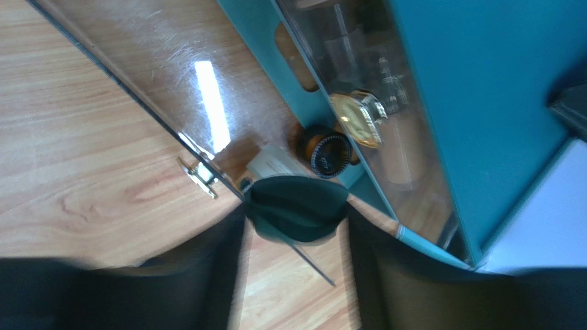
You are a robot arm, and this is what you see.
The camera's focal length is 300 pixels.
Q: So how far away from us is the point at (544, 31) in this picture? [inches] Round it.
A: The point at (544, 31) lies at roughly 7 inches from the camera.
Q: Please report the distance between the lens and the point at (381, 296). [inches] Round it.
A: The distance between the lens and the point at (381, 296) is 3 inches.
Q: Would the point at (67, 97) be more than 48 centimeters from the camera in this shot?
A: No.
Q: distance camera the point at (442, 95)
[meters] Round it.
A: From where the picture was taken, the point at (442, 95) is about 0.14 meters away.
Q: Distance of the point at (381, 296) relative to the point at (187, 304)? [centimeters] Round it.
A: A straight line from the point at (187, 304) to the point at (381, 296) would be 5 centimeters long.
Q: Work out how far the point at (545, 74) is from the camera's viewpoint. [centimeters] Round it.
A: The point at (545, 74) is at a depth of 20 centimeters.
